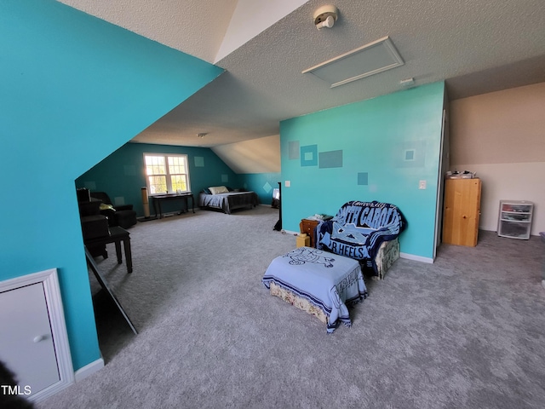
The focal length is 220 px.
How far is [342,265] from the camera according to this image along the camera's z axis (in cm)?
204

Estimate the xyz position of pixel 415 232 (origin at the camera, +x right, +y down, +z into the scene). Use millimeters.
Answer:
(1945, 375, 2961)

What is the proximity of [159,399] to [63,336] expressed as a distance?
682 mm

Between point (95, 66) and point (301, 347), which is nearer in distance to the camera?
point (95, 66)

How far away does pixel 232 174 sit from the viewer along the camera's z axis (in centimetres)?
883

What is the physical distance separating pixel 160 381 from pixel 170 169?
679cm

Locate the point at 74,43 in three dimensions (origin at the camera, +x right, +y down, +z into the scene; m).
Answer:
(-1.14, -0.93, 1.26)

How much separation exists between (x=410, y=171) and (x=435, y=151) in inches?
13.9

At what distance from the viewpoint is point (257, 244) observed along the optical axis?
12.7 ft

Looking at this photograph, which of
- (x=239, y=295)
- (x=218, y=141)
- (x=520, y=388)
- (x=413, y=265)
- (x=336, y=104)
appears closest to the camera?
(x=520, y=388)

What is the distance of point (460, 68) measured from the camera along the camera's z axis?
2.26m

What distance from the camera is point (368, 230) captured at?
2898 millimetres

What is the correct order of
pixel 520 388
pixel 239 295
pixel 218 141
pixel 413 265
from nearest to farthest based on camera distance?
1. pixel 520 388
2. pixel 239 295
3. pixel 413 265
4. pixel 218 141

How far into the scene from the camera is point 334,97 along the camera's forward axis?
9.98 ft

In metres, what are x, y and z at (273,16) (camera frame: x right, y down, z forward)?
(0.01, -1.31, 1.52)

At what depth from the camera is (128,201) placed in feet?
20.7

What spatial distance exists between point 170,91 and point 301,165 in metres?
2.75

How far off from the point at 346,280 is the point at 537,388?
3.79 feet

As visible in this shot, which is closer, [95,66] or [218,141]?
[95,66]

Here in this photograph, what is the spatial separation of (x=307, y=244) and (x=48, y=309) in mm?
2836

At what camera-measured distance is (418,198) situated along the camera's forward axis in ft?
9.50

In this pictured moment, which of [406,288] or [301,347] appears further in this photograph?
[406,288]

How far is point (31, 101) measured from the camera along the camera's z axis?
114 cm
